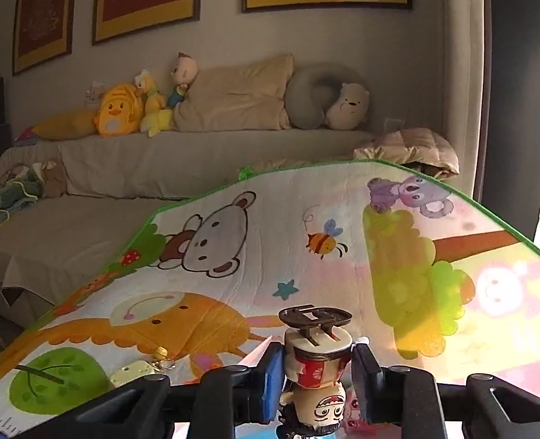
I'd like the distance from the camera to the point at column 340, row 185. Answer in a sentence. It's roughly 707 millimeters from the lens.
If I drew a straight line from the point at column 447, row 73 to the point at column 32, row 158, how long would it be? Tell me briefly. Around 2011 millimeters, point to point.
Q: distance between the point at column 340, row 185 and the point at column 141, row 35? Tell me briefly. Somewhere around 1496 millimeters.
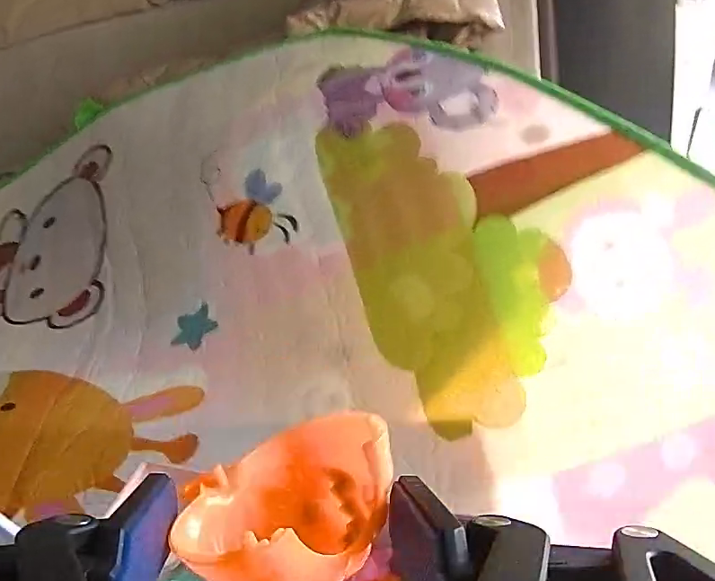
I'd like the distance from the camera to the point at column 556, row 391. Answer in a sentence. It's roughly 407 millimeters from the lens.
If I drew a straight line from the point at column 536, row 185 to the point at column 443, row 176, how long would it be? Tell me briefly. Around 72 millimeters, point to point.
Q: distance between the point at column 324, row 209 and the point at column 167, row 351? Tell me briefly. Somewhere around 180 millimeters.
